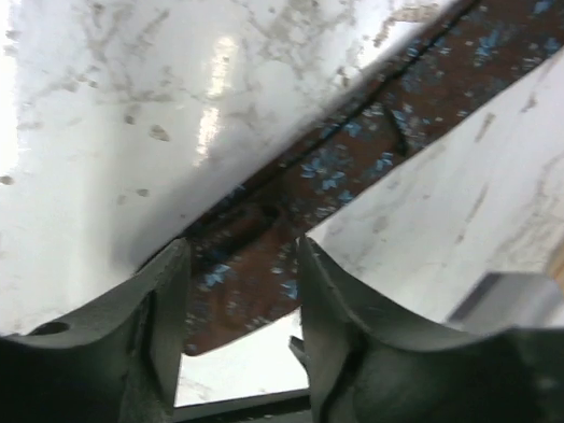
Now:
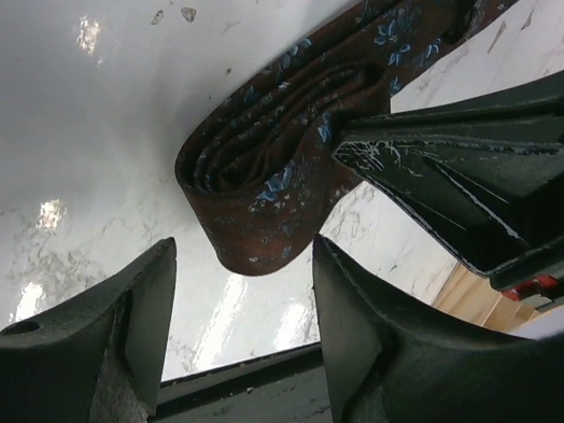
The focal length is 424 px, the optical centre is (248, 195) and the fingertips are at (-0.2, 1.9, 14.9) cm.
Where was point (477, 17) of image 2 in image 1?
[414, 139]
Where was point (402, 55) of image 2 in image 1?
[336, 180]
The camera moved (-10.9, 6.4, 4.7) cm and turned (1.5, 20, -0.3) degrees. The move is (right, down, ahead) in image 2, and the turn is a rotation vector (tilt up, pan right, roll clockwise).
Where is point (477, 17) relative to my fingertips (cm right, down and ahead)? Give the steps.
Match in image 1: (414, 139)
Lens distortion: small
Without the rotation = (414, 139) rotated by (-1.5, -20, 0.3) degrees = (258, 154)
Parallax in x = 258 - 477 = -219 px
Pixels from centre = 258 - 248 = 10 px
Depth = (focal length · move right - pixels from centre · move ahead) / parallax = (424 · (-10.9) - 10 · 4.7) / (-219) = (-4621.6 - 47) / (-219) = -4668.6 / (-219) = 21.3 cm
Right of the camera ≈ 11.7 cm
Down from the camera ≈ -9.1 cm
From the fingertips = (right, down, depth) - fingertips = (11.7, -9.1, 21.3) - (-0.2, 1.9, 14.9) = (11.9, -11.0, 6.4) cm
If I closed now, would that point be between the fingertips? no
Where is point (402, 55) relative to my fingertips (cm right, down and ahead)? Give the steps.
Match in image 1: (336, 180)
Lens distortion: small
Without the rotation = (336, 180) rotated by (-1.5, -20, 0.3) degrees = (186, 191)
Parallax in x = 186 - 402 = -216 px
Pixels from centre = 186 - 248 = -62 px
Depth = (focal length · move right - pixels from centre · move ahead) / parallax = (424 · (-10.9) - (-62) · 4.7) / (-216) = (-4621.6 - (-291.4)) / (-216) = -4330.2 / (-216) = 20.0 cm
Right of the camera = (x - centre x) · depth / focal length = (402 - 248) · 20.0 / 424 = 7.3 cm
Down from the camera = (y - centre y) · depth / focal length = (55 - 195) · 20.0 / 424 = -6.6 cm
From the fingertips = (right, down, depth) - fingertips = (7.3, -6.6, 20.0) - (-0.2, 1.9, 14.9) = (7.5, -8.5, 5.1) cm
If I closed now, would that point be between the fingertips? no
